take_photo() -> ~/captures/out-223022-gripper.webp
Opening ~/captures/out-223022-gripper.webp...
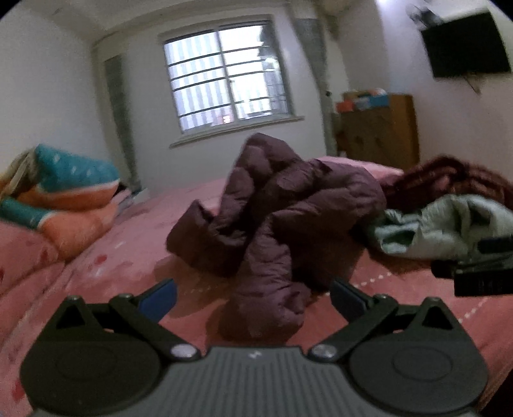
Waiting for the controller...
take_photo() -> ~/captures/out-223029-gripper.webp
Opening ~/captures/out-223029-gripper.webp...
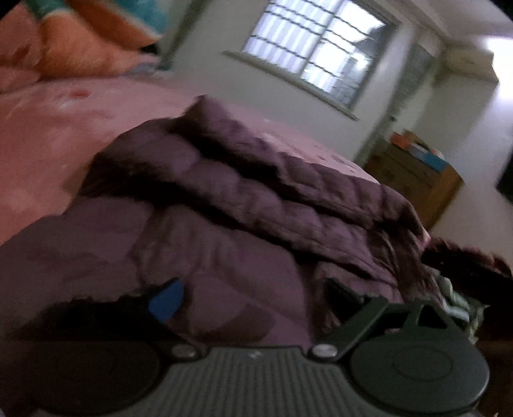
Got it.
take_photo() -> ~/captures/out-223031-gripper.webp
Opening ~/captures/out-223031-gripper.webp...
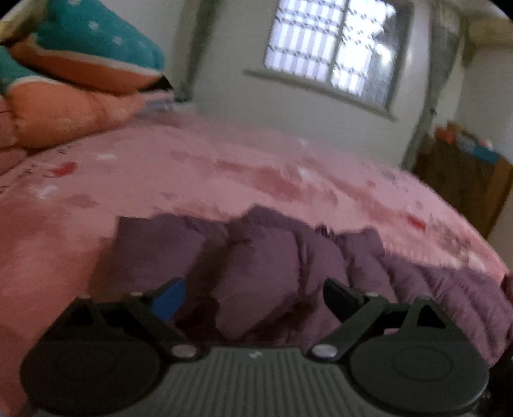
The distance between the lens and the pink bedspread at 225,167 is 56 cm.
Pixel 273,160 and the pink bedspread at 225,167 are 18 cm apart.
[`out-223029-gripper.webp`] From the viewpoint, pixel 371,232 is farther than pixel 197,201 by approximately 11 cm.
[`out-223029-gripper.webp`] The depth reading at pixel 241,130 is 28 cm.
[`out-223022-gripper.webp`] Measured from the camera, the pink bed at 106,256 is 76 cm away.
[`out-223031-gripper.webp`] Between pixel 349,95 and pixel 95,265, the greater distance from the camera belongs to pixel 349,95.
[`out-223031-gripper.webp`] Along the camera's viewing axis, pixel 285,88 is 200 cm out.
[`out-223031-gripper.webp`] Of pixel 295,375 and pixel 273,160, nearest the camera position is pixel 295,375.
